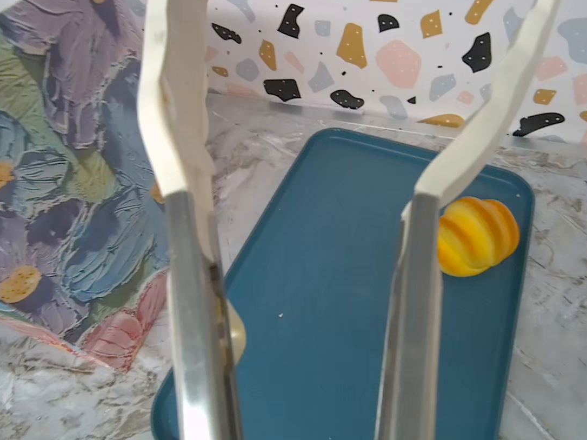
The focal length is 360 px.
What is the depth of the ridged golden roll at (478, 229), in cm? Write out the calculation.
Real size ≈ 6.5 cm
Edges: (478, 199), (478, 273)
Apparent size = 273 − 199 = 74 px
Distance = focal length × real size ÷ apparent size = 360 × 6.5 ÷ 74 = 31.6 cm
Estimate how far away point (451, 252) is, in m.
0.34
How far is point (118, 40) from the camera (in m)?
0.23
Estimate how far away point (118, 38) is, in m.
0.23
